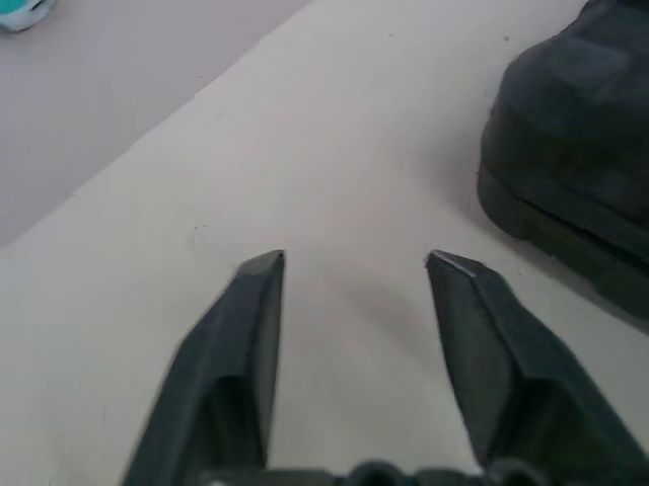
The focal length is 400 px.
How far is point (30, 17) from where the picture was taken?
31.8 cm

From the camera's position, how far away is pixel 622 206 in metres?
0.108

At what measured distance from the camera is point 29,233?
191mm

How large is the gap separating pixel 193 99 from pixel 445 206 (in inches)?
5.99

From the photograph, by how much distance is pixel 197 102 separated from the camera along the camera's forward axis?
21.8cm

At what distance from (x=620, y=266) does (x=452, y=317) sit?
0.204 ft

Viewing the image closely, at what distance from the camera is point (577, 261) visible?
12.3cm

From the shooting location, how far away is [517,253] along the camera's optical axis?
5.39 inches

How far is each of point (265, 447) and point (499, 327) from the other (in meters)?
0.046

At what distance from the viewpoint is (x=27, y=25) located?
317 millimetres

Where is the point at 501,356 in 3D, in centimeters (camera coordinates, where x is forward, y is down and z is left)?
(6.4, 1.8, -2.8)

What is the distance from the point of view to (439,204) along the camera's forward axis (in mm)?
147

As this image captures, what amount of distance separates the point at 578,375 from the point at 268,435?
0.177 feet

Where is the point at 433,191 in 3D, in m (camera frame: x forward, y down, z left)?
(0.150, -0.019, -0.041)

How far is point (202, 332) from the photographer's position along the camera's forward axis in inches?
2.68

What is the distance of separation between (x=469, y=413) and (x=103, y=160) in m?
0.211

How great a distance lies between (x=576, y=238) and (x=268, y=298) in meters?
0.095

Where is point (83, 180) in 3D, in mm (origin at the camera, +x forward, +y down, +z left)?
(206, -32, 123)
